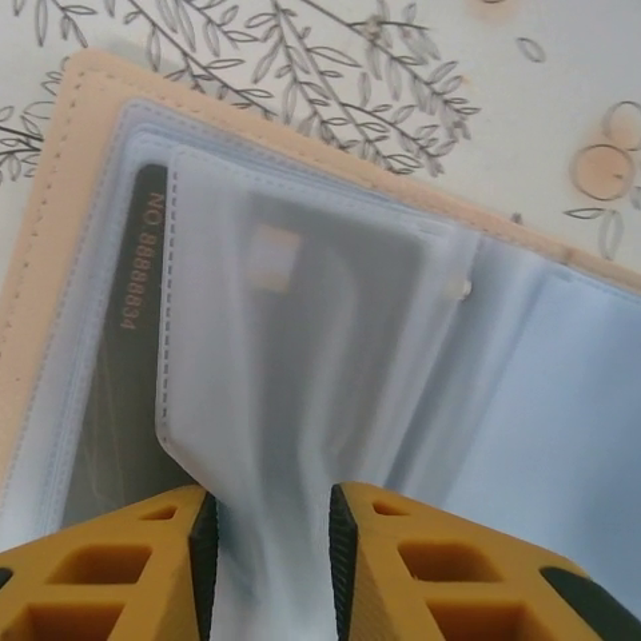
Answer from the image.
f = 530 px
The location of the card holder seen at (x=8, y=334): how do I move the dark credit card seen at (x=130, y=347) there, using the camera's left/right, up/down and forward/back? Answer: 0.025 m left; 0.003 m up; 0.001 m forward
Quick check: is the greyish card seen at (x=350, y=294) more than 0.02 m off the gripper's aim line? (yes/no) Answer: Yes
